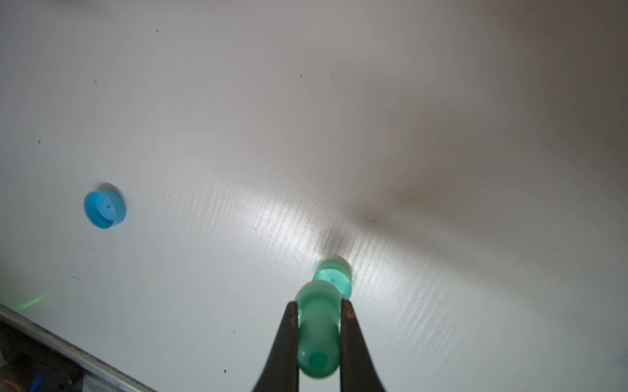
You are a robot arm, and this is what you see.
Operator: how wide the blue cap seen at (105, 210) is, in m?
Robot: 0.03 m
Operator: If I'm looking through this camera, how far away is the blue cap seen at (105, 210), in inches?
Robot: 6 in
